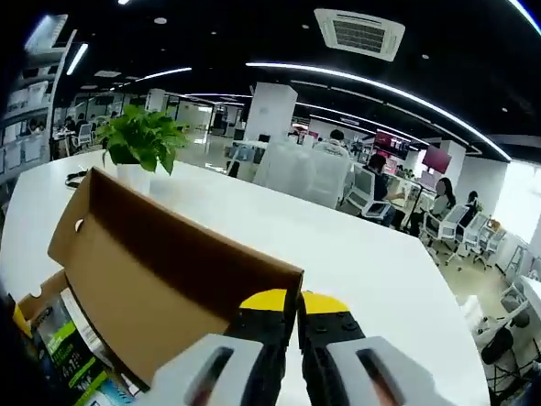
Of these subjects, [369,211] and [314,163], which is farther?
[369,211]

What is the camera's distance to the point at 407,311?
0.315 m

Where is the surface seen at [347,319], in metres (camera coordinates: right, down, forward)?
(0.034, 0.053, 0.071)

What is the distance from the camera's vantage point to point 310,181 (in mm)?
991

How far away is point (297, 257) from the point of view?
18.99 inches

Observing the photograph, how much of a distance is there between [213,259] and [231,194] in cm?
67.2

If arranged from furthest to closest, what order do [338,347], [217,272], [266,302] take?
1. [217,272]
2. [266,302]
3. [338,347]

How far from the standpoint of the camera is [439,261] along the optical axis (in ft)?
6.571

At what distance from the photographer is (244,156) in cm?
409.8

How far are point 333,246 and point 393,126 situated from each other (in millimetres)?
5349

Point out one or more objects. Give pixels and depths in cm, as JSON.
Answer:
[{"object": "potted plant", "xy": [141, 144], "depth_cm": 49.2}]

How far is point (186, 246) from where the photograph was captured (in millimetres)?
154

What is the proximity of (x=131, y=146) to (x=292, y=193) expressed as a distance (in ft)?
2.614

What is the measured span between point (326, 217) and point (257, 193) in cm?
32.5

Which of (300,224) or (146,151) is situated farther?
(300,224)

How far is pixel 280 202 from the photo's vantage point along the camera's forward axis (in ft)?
2.730

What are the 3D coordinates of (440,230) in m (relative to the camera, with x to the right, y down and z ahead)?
(2.159, 0.358, 1.733)

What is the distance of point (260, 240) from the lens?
20.67 inches
